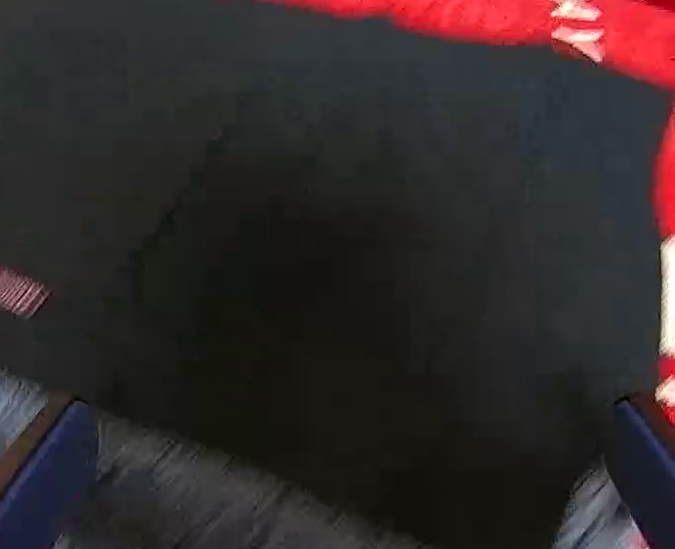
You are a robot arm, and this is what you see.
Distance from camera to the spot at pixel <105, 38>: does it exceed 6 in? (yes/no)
Yes
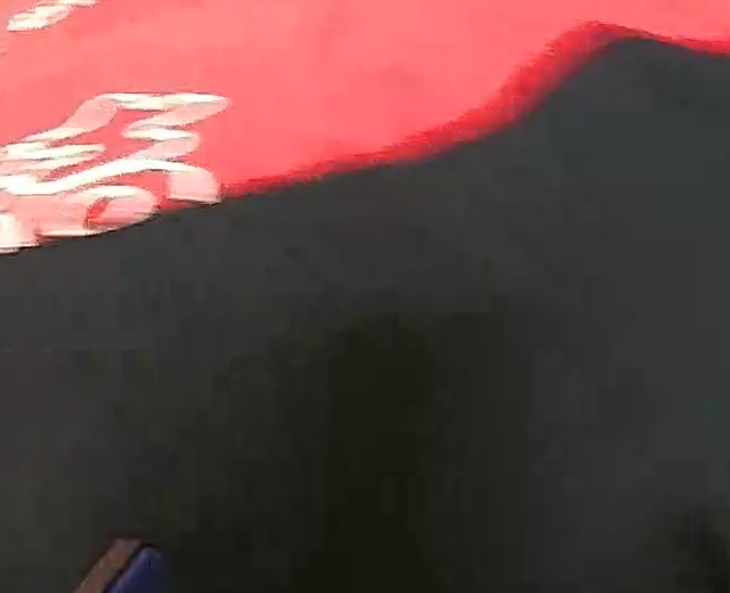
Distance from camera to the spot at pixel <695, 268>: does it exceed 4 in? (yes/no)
Yes
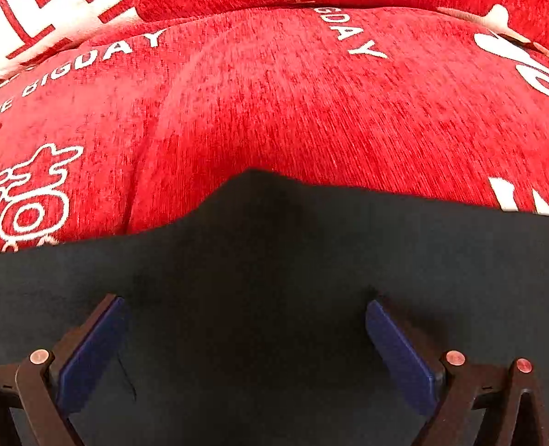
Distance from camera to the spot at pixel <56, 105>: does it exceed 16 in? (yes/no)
No
